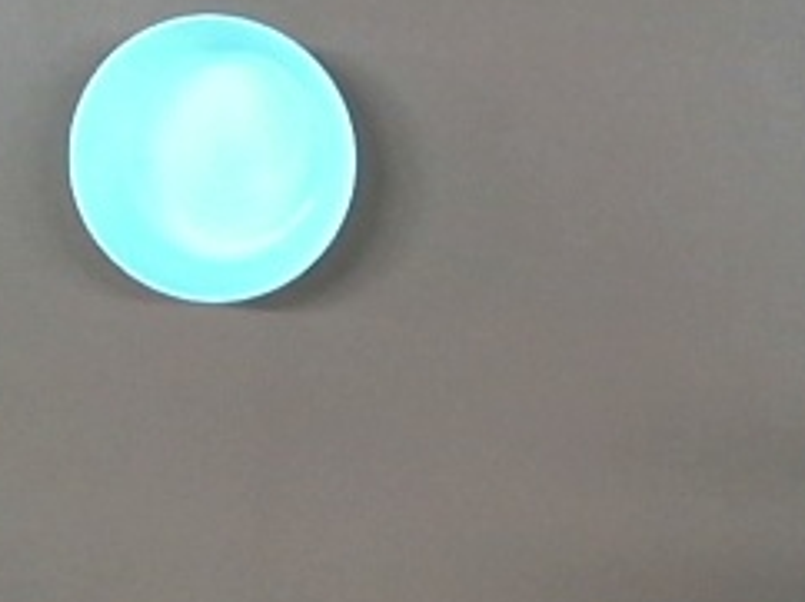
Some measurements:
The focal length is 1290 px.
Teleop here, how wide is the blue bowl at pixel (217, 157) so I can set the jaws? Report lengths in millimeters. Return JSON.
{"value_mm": 123}
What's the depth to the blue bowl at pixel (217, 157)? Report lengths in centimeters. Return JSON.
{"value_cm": 57.7}
